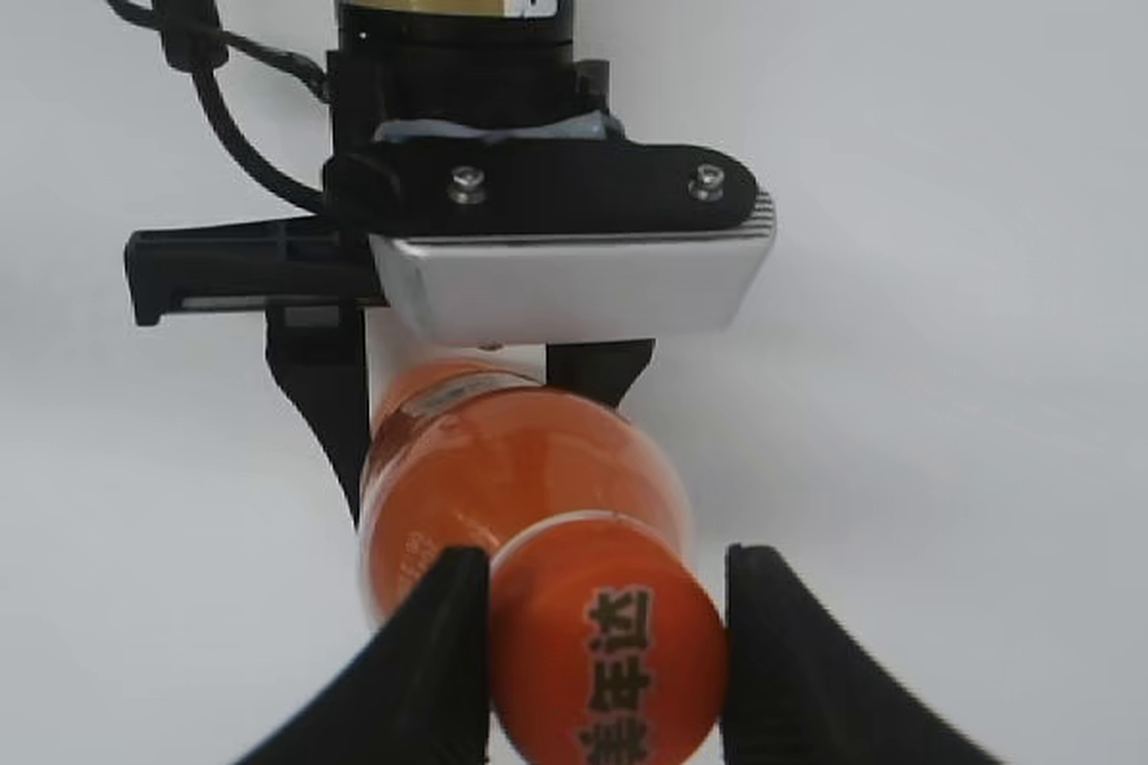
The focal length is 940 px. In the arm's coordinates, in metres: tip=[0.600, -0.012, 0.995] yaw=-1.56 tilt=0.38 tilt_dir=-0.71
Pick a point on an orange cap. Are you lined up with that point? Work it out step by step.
Orange cap: pixel (612, 656)
Going straight down, the gripper lands at: (610, 624)
Error right in the picture ≈ -0.003 m
Error up in the picture ≈ 0.001 m
Picture right, in the arm's axes = (cos(yaw), sin(yaw)) = (cos(-1.56), sin(-1.56)) = (0.011, -1.000)
Picture up, in the arm's axes = (-sin(yaw), cos(yaw)) = (1.000, 0.011)
Move = error right · picture right + error up · picture up = -0.003 · (0.011, -1.000) + 0.001 · (1.000, 0.011) = (0.001, 0.003) m
Goal = tip + move = (0.600, -0.012) + (0.001, 0.003) = (0.601, -0.009) m
Distance to move = √(0.001² + 0.003²) = 0.003 m
Lined up (within 0.02 m)? 0.003 < 0.02, so yes
